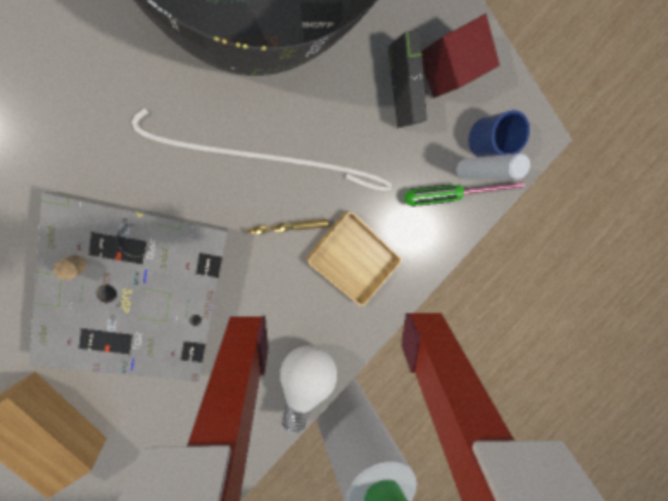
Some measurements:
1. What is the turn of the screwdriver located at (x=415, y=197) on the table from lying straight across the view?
5 degrees
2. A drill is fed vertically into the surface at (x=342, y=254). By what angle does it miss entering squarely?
0 degrees
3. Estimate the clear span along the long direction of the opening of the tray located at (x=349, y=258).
0.07 m
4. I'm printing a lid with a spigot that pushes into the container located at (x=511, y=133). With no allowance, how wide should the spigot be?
0.03 m
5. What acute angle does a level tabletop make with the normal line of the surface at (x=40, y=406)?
0 degrees
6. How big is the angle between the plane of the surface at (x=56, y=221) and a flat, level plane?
0 degrees
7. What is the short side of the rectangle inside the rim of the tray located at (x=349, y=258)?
0.06 m
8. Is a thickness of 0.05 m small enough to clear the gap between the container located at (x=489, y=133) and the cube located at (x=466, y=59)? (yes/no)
no
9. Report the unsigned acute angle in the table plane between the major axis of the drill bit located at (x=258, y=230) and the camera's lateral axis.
4 degrees
